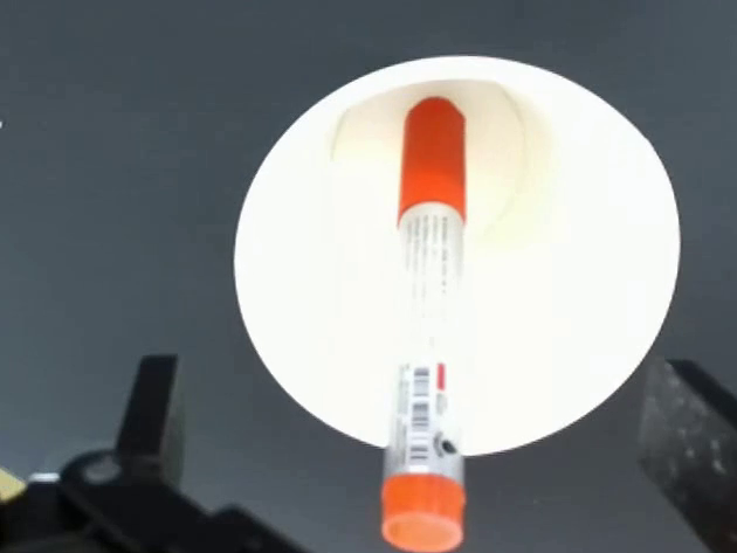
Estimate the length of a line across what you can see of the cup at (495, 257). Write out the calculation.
Physical size ≈ 8.9 cm
Opposite edges: (237, 233), (676, 274)
Apparent size = √((676 − 237)² + (274 − 233)²) = 441 px
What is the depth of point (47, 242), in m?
0.311
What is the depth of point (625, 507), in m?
0.319
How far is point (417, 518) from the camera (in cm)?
17.2
